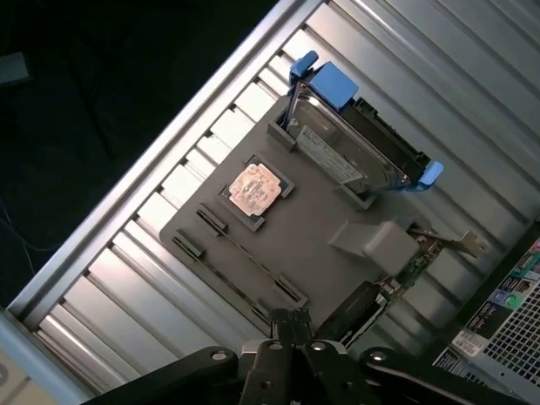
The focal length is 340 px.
**Question:** Please tell me the depth of point (468, 183) as seen from the camera.
**Answer:** Approximately 37.8 centimeters

**Question:** the depth at point (73, 361)?
**Answer:** Approximately 36.3 centimeters

**Question:** How far away from the viewer does point (107, 313) sit?
**Answer:** Approximately 36.5 centimeters

**Question:** What's the distance from my viewpoint to point (54, 293)?
**Answer:** Approximately 36.4 centimeters

**Question:** Tell me the distance between the camera and point (338, 167).
**Answer:** Approximately 30.1 centimeters

**Question:** Tell me how far it is between point (73, 361) and point (338, 167).
**Answer:** Approximately 34.4 centimeters

